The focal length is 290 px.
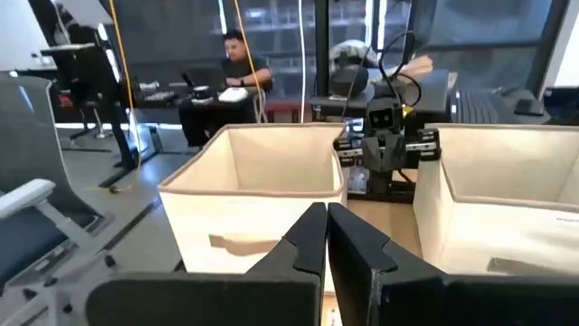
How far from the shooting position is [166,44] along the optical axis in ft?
11.18

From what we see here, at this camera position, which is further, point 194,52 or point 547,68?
point 194,52

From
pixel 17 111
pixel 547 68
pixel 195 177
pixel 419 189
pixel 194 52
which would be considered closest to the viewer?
pixel 195 177

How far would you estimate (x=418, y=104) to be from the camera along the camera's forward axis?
924 millimetres

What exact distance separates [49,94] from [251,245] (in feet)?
3.84

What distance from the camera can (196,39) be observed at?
332.0cm

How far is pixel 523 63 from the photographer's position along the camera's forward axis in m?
2.77

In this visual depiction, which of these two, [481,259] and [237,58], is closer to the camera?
[481,259]

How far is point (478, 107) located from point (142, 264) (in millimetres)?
1974

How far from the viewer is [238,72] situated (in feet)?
8.56

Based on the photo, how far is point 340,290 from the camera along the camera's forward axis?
0.09m

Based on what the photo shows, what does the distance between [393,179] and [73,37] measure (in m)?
4.12

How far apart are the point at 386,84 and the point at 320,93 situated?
0.52m

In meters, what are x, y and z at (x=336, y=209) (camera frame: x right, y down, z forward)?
(0.015, 0.014, 0.097)

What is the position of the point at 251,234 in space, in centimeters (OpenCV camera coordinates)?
(-6.3, 10.8, 45.7)

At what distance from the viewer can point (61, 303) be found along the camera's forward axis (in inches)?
56.52

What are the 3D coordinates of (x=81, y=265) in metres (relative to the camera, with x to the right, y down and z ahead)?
(-1.193, 0.566, 1.643)

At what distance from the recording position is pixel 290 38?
3.12m

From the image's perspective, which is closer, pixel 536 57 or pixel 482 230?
pixel 482 230

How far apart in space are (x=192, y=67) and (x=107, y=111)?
779 millimetres

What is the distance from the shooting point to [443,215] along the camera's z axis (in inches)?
15.98

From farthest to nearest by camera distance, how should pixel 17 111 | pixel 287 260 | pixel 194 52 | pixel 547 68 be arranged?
1. pixel 194 52
2. pixel 547 68
3. pixel 17 111
4. pixel 287 260

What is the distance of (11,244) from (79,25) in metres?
3.18
